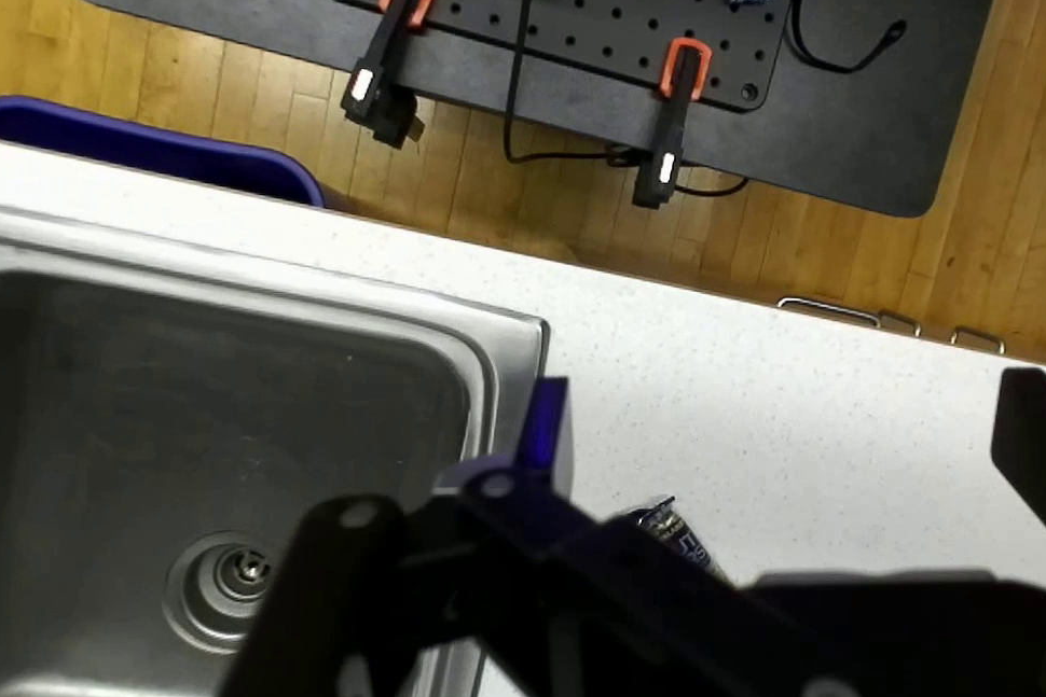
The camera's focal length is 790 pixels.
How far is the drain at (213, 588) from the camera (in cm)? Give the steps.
Actual size ≈ 11.3 cm
Edge pixels: (190, 643), (237, 533)
Apparent size = √((237 - 190)² + (643 - 533)²) = 120 px
Depth = focal length × actual size / apparent size = 790 × 11.3 / 120 = 74.4 cm
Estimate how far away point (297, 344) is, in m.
0.69
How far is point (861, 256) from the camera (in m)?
1.51
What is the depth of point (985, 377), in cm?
64.0
